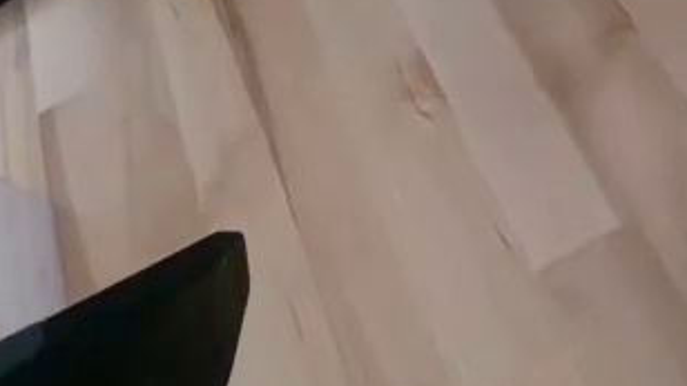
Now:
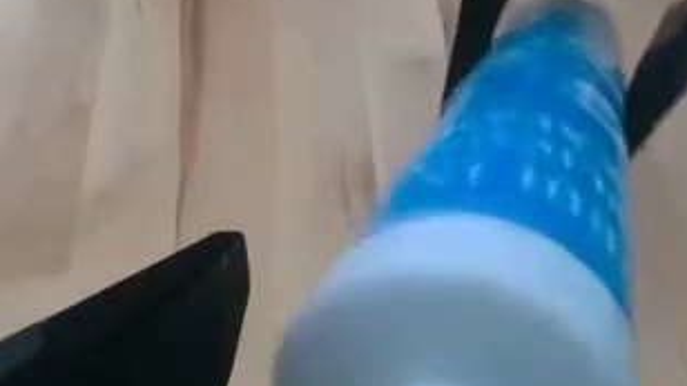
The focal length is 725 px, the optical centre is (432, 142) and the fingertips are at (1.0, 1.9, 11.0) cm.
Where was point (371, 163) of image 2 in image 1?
[425, 63]
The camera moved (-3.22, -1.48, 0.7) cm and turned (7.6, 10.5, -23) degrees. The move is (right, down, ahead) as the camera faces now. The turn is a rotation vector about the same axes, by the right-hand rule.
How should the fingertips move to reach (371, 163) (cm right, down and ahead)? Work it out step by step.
Same point in image 1: (425, 63)
Lens distortion: small
Corrected for the turn = (425, 63) rotated by (-7.6, -10.5, 23) degrees = (307, 134)
Shift in x = 307 - 371 = -64 px
Pixels from centre = 307 - 432 = -125 px
Depth = (focal length · move right - pixels from centre · move ahead) / shift = (725 · (-3.22) - (-125) · 0.7) / (-64) = (-2334.5 - (-87.5)) / (-64) = -2247 / (-64) = 35.1 cm
Right of the camera = (x - centre x) · depth / focal length = (371 - 432) · 35.1 / 725 = -3.0 cm
Down from the camera = (y - centre y) · depth / focal length = (163 - 142) · 35.1 / 725 = 1.0 cm
From the fingertips = (right, down, depth) - fingertips = (-3.0, 1.0, 35.1) - (1.0, 1.9, 11.0) = (-4.0, -0.9, 24.1) cm
Between the fingers? no
